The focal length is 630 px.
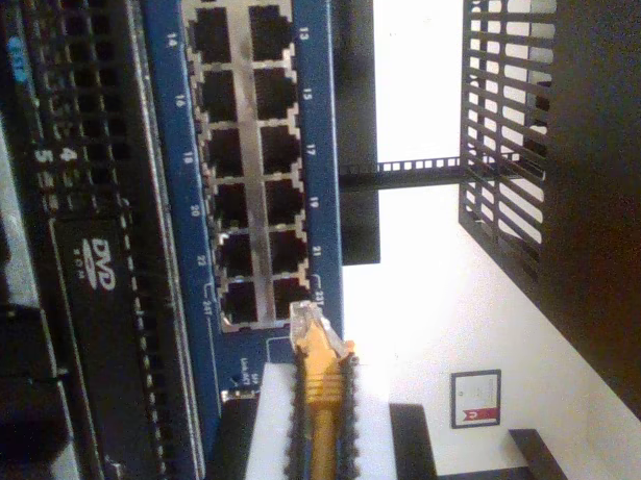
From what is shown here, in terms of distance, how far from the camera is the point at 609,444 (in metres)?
3.219

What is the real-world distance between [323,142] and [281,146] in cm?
1.1

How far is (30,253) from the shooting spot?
154mm

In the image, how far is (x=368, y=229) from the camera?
113.66 inches

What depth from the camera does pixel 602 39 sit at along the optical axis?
0.321 metres

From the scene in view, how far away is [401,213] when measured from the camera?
289.6cm

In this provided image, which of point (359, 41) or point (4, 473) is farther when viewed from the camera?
point (359, 41)

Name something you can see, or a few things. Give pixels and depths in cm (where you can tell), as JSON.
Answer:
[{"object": "blue switch", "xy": [325, 129], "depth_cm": 16.3}, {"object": "orange-yellow cable", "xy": [320, 400]}, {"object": "port block", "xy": [246, 171], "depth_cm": 16.5}, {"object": "DVD drive", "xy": [94, 266], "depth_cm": 15.8}]

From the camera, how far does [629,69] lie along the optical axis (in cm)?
29.8

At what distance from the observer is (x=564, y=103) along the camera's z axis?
369 millimetres

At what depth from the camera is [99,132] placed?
0.148 metres

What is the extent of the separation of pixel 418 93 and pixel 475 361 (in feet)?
4.541

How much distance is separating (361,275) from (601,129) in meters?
2.630

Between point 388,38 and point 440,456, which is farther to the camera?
point 440,456

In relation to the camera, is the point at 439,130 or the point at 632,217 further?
the point at 439,130

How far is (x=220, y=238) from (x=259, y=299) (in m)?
0.021

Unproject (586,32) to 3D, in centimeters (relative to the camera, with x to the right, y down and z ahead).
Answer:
(14.1, -11.0, 33.8)

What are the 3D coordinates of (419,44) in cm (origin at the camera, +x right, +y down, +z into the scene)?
(43.9, -86.9, 282.2)
